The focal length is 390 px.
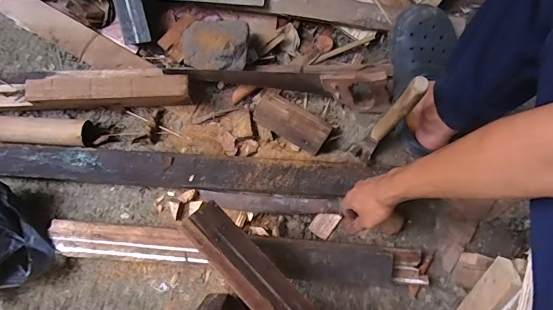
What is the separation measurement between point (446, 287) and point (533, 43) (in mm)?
491

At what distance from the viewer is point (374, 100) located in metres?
0.728

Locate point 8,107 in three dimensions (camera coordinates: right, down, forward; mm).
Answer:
(-493, -88, 724)

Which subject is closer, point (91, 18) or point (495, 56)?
point (495, 56)

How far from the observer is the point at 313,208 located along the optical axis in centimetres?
72.1

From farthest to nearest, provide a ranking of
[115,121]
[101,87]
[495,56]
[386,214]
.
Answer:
[115,121] → [101,87] → [386,214] → [495,56]

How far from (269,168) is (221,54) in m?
0.216

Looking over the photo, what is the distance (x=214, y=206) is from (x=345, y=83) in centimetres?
31.8

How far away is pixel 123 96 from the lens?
0.693 m

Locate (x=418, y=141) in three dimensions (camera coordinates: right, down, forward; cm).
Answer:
(25.4, -2.3, 70.4)

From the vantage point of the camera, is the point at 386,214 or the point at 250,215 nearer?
the point at 386,214

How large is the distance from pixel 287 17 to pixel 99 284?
0.599 metres

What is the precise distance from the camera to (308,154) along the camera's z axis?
0.743m

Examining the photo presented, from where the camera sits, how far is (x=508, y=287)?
1.708 feet

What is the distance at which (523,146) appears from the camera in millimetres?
327

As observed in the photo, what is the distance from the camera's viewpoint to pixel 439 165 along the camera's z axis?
0.421 metres

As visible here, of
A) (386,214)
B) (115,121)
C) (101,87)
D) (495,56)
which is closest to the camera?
(495,56)

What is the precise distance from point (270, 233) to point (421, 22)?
46.2 centimetres

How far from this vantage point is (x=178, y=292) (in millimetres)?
698

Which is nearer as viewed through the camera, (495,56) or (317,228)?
(495,56)

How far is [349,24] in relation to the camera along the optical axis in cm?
74.7

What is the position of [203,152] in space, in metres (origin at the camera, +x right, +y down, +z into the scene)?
(-0.137, -0.004, 0.737)

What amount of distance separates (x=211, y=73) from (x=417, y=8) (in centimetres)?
37.6
